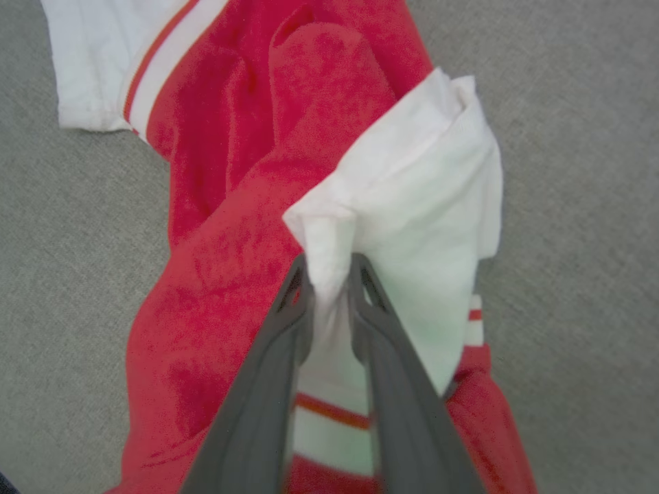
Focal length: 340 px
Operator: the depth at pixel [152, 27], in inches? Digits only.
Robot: 5.3
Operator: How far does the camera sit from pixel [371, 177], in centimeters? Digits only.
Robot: 9.6
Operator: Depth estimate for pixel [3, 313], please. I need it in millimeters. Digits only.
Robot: 148
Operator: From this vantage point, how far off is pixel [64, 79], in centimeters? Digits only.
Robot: 14.3
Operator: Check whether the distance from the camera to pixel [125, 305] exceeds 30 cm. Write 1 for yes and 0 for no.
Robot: 0
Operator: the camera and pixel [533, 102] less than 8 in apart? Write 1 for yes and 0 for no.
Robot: 1
